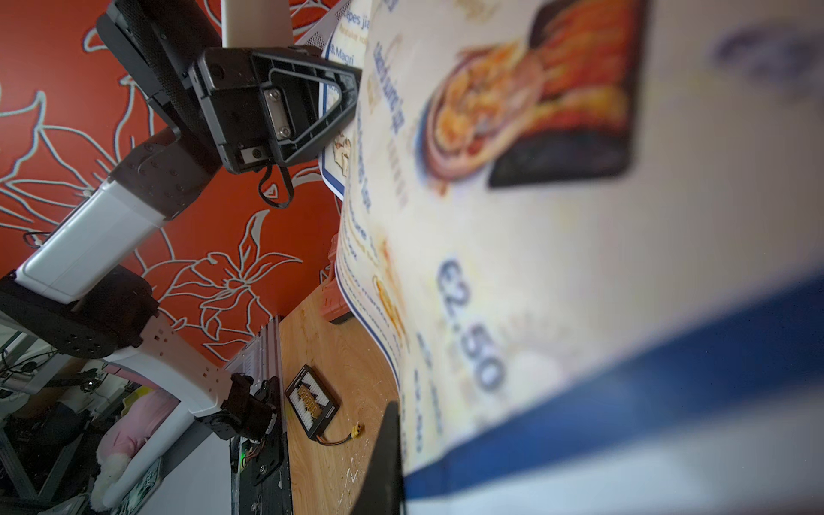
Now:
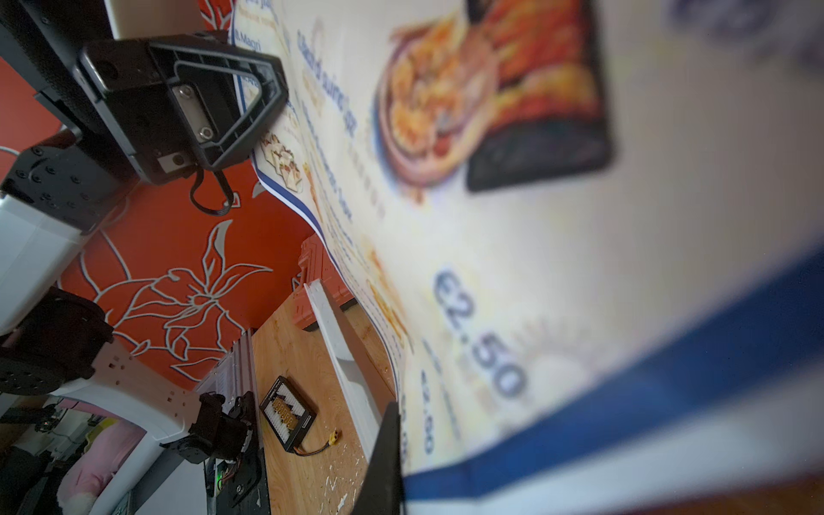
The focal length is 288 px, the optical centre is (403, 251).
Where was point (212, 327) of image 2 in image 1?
[242, 311]
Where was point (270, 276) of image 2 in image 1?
[299, 267]
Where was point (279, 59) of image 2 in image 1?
[361, 70]
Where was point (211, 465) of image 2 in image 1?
[236, 443]
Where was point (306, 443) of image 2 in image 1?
[328, 433]
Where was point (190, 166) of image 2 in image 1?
[265, 160]
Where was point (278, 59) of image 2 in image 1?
[361, 70]
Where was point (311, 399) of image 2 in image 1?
[335, 391]
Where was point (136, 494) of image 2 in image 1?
[166, 461]
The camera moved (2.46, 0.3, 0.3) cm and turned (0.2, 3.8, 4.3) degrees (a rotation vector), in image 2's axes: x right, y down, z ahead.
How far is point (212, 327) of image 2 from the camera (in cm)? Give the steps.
Same point in image 1: (242, 311)
Lens distortion: small
With the camera's turn undone = (242, 311) rotated by (-0.2, -3.8, -4.3) degrees = (221, 328)
Shift in x = 221 − 212 = 9 px, too small to triangulate
Estimated depth ≈ 79.2 cm
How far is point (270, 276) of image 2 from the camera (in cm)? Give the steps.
Same point in image 1: (299, 267)
Lens distortion: small
With the camera's turn undone = (299, 267) rotated by (-0.2, -3.8, -4.3) degrees = (278, 277)
Shift in x = 278 − 270 = 8 px, too small to triangulate
Estimated depth ≈ 82.1 cm
